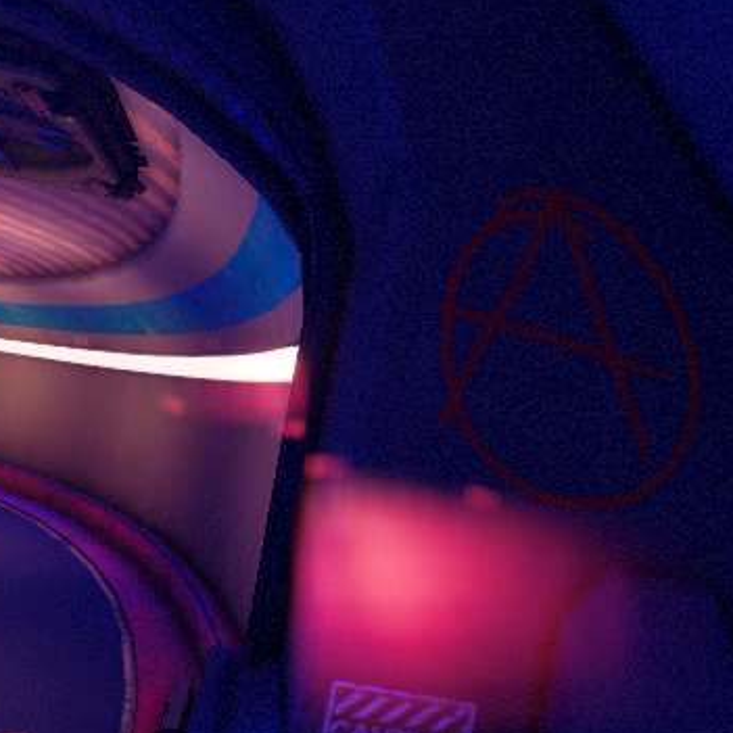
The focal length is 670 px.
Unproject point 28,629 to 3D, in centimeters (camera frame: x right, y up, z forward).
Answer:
(-917, -714, 1658)

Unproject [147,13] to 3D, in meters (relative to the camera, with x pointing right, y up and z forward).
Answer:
(-2.14, 3.33, 6.68)

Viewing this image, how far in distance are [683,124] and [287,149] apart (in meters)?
3.57

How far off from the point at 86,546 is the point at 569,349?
26.7 m

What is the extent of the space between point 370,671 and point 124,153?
11.7 m

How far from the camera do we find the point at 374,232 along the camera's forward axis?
477cm

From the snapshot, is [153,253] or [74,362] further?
[74,362]

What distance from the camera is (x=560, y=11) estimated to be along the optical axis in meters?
4.31

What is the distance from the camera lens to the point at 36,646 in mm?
15619

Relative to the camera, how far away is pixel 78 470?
32209 mm

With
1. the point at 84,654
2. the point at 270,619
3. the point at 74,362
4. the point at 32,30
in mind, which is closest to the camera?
the point at 270,619

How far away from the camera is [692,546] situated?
13.7 ft

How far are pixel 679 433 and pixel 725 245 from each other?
116 cm

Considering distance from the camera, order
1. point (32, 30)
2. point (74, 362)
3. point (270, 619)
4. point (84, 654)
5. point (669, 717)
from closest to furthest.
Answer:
1. point (669, 717)
2. point (270, 619)
3. point (32, 30)
4. point (84, 654)
5. point (74, 362)

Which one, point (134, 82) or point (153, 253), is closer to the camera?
point (134, 82)

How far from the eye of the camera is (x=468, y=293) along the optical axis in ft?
13.5

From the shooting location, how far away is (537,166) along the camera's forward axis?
4.22 m

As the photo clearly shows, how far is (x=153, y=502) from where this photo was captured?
26.1 metres

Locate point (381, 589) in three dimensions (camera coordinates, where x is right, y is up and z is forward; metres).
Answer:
(0.08, -1.35, 3.89)

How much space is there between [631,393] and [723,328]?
2.24ft

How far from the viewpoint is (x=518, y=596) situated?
401 cm

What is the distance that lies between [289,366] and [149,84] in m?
9.26

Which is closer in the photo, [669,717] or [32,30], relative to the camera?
[669,717]
